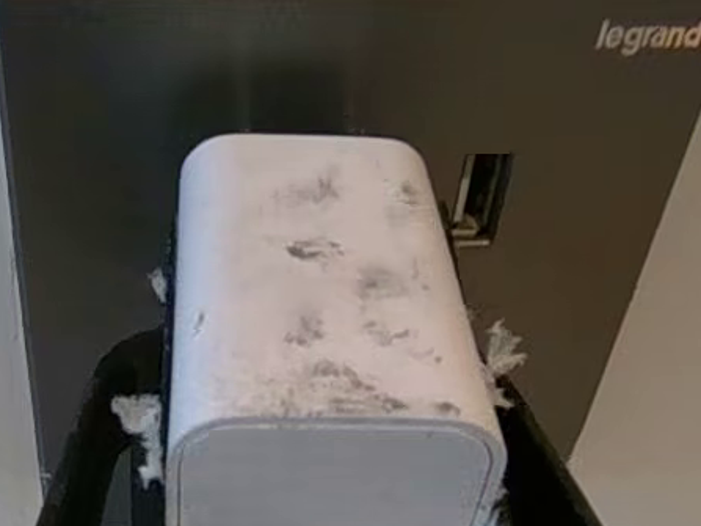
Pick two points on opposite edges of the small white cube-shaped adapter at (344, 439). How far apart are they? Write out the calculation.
Physical size ≈ 2.8 cm
Edges: (168, 439), (501, 439)
Size in pixels = 501 − 168 = 333 px
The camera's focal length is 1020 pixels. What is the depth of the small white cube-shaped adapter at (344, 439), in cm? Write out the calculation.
Depth = focal length × physical size / size in pixels = 1020 × 2.8 / 333 = 8.6 cm
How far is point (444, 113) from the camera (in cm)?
11.7
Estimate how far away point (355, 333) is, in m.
0.09
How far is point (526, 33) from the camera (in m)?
0.11
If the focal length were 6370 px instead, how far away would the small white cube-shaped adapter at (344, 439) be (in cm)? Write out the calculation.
Depth = focal length × physical size / size in pixels = 6370 × 2.8 / 333 = 53.6 cm
